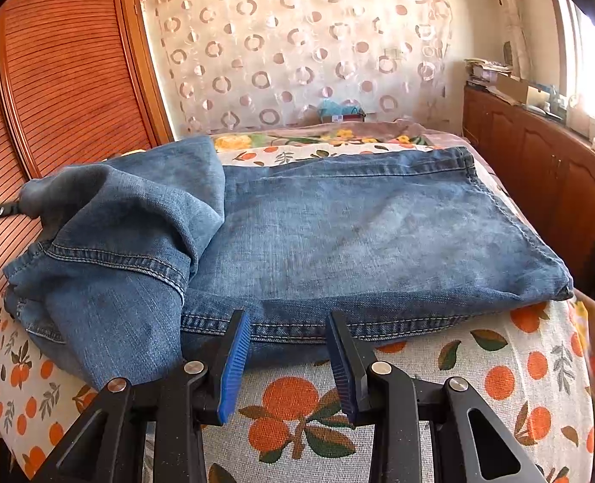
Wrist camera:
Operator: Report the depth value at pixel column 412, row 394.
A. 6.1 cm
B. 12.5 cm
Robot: A
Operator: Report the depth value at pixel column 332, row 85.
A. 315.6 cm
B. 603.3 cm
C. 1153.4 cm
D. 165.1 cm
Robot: D
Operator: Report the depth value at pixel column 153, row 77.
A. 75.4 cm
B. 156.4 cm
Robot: B
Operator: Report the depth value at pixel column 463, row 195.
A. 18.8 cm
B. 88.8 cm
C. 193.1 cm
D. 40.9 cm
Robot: A
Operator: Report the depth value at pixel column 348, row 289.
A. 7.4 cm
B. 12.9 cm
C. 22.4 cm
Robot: B
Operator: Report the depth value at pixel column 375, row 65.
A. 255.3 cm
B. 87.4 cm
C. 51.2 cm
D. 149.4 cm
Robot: D
